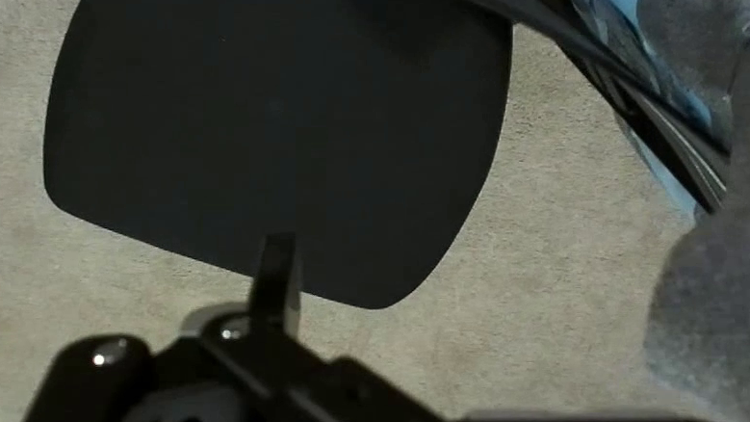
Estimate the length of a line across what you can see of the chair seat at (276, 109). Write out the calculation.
True span ≈ 43.9 cm
Edge pixels: (61, 46), (487, 171)
Span in the image = √((487 − 61)² + (171 − 46)²) = 444 px
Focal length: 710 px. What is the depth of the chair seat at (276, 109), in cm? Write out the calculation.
Depth = focal length × true span / span in the image = 710 × 43.9 / 444 = 70.2 cm
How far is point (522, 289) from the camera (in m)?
1.479
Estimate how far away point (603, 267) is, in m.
1.430
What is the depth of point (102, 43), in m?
0.672
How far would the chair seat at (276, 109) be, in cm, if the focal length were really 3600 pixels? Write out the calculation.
Depth = focal length × true span / span in the image = 3600 × 43.9 / 444 = 355.9 cm
